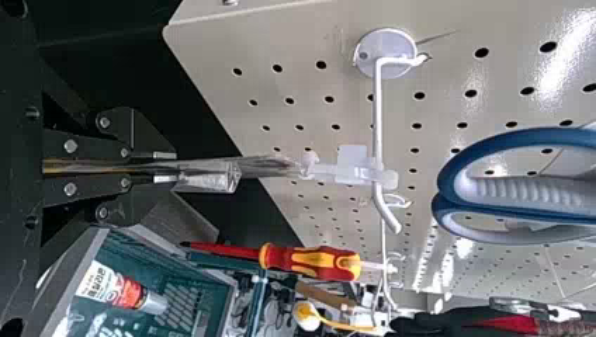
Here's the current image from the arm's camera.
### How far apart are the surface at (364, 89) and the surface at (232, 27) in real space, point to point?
9cm

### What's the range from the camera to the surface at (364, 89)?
20cm

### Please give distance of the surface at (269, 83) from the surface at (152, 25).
9cm

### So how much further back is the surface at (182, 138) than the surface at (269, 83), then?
18cm

